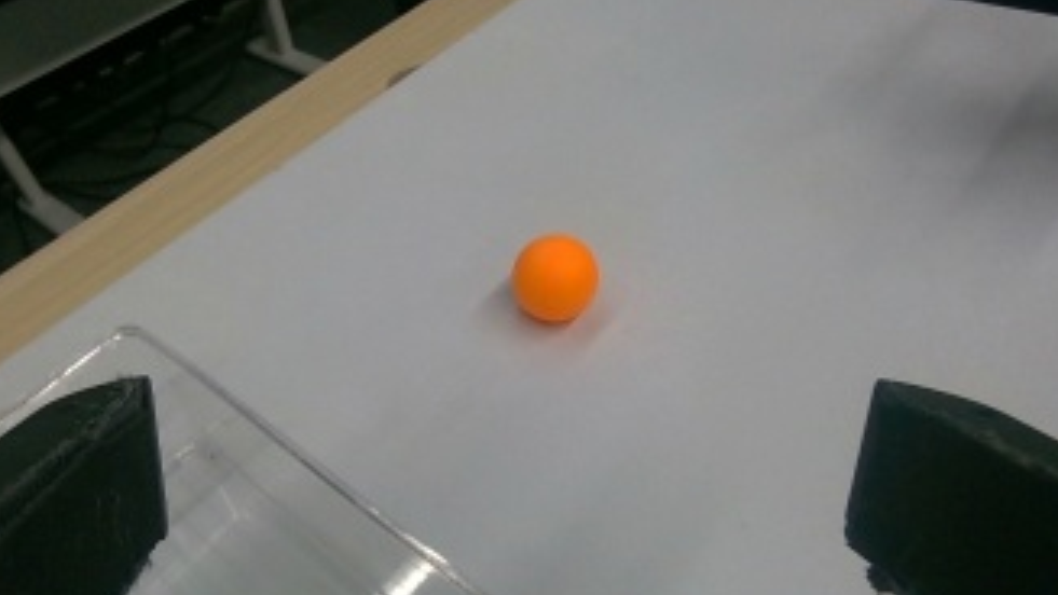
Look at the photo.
How wide is the ball @ [558, 276], so I know how far to open the claw?
(1) 4 centimeters
(2) 8 centimeters
1
Estimate how far from the lens the ball @ [558, 276] is.
(1) 71 centimeters
(2) 21 centimeters
(3) 48 centimeters
(4) 32 centimeters
4
